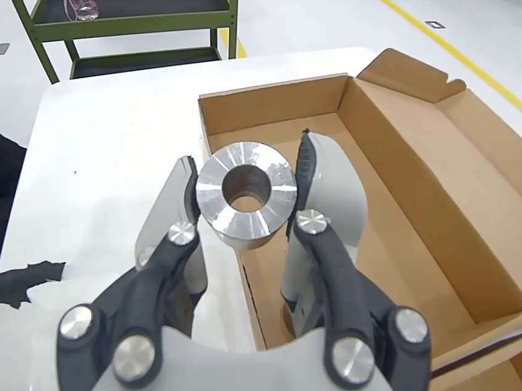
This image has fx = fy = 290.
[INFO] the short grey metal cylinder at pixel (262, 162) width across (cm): 3.8
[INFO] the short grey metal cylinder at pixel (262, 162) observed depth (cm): 11.5
